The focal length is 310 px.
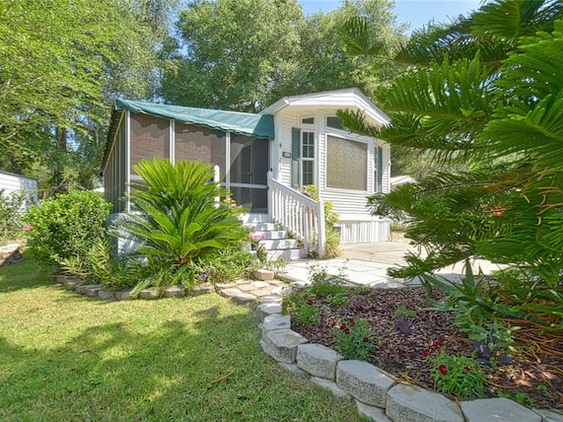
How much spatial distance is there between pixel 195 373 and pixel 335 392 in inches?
38.0

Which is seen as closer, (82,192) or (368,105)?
(82,192)

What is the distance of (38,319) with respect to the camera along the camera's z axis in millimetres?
3223

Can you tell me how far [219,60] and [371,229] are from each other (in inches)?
490

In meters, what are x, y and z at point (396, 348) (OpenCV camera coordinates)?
(0.74, 0.89, 2.00)

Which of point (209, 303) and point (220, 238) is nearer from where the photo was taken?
point (209, 303)

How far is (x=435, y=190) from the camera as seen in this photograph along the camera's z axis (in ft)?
5.42

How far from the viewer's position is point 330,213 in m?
7.68

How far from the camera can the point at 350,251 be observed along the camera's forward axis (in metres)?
6.99

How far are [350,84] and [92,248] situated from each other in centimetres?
1389

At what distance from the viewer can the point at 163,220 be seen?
12.6ft

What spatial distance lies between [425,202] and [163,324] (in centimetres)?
275

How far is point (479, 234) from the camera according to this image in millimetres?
1235

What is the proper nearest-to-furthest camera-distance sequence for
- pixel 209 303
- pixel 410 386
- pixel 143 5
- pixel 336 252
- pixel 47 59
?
pixel 410 386, pixel 209 303, pixel 336 252, pixel 47 59, pixel 143 5

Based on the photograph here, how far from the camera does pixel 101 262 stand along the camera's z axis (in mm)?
4215

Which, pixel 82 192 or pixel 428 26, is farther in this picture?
pixel 82 192

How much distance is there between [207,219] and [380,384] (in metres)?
3.11

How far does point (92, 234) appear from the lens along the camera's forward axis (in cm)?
466

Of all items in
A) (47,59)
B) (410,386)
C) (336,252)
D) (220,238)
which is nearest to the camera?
(410,386)

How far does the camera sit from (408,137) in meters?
1.34

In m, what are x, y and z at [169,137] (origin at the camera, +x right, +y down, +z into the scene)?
(-2.37, -1.54, 6.39)

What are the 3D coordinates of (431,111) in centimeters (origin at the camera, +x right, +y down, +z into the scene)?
(45, -29, 92)

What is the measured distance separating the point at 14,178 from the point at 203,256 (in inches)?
448
